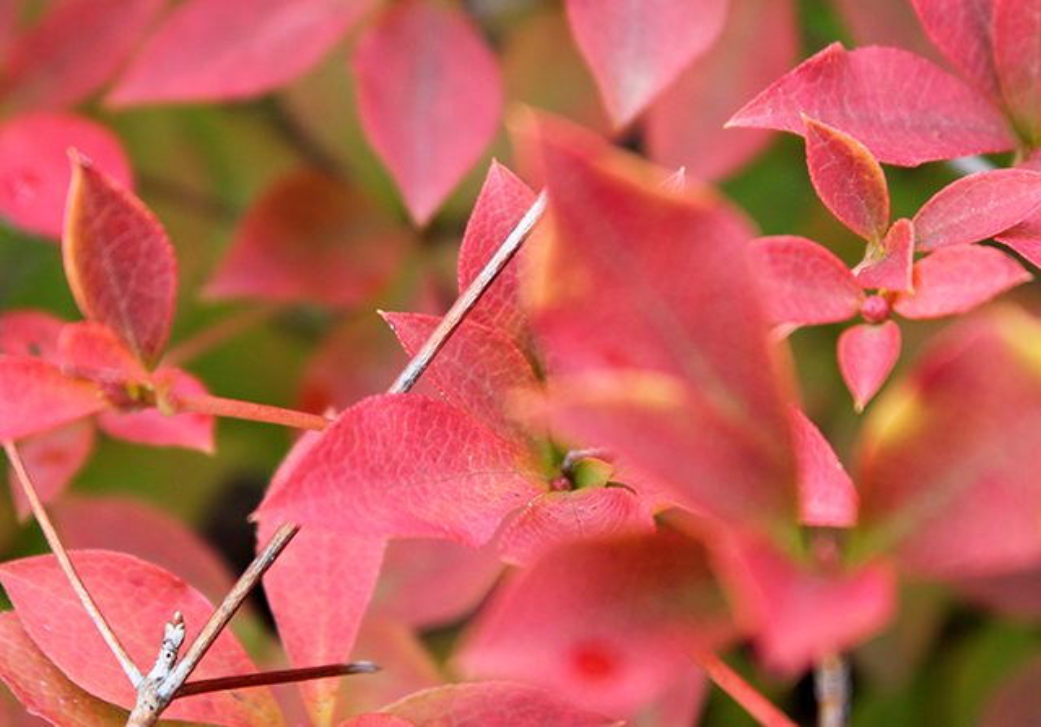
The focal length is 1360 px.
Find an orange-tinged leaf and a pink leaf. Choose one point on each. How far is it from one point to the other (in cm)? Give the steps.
Orange-tinged leaf: at (659, 334), depth ≈ 12.8 cm
Pink leaf: at (405, 475), depth ≈ 15.1 cm
Offset in the image plane ≈ 3.0 cm
Depth offset = 15.1 − 12.8 = 2.3 cm
Total distance = √(offset in the image plane² + depth offset²) = √(3.0² + 2.3²) = 3.8 cm
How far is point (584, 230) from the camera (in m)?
0.12
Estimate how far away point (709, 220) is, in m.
0.12
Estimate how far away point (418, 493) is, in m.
0.15
